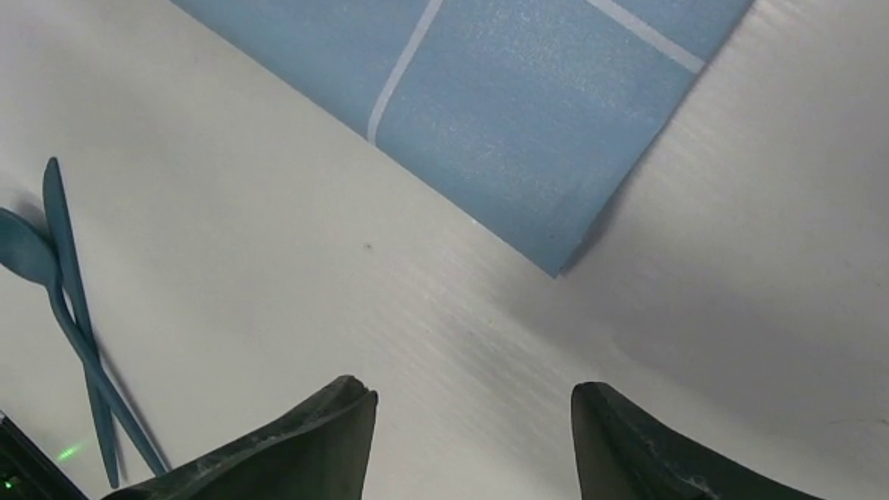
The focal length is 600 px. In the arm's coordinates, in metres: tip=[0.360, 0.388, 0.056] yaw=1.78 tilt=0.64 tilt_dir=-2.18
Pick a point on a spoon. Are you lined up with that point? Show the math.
Spoon: at (28, 255)
Going straight down, the gripper lands at: (528, 328)
Gap right in the image ≈ -0.260 m
Gap up in the image ≈ -0.015 m (measured parallel to the ground, though from here the point appears above the landing spot)
Image right, in the arm's axes = (cos(yaw), sin(yaw)) = (cos(1.78), sin(1.78)) = (-0.208, 0.978)
Image up, in the arm's axes = (-sin(yaw), cos(yaw)) = (-0.978, -0.208)
Move = gap right × image right + gap up × image up = -0.260 × (-0.208, 0.978) + (-0.015) × (-0.978, -0.208) = (0.069, -0.251) m
Goal = tip + move = (0.360, 0.388) + (0.069, -0.251) = (0.429, 0.137) m
Length of the move = √(0.069² + (-0.251)²) = 0.260 m
Lined up (within 0.02 m)? 0.260 ≥ 0.02, so no
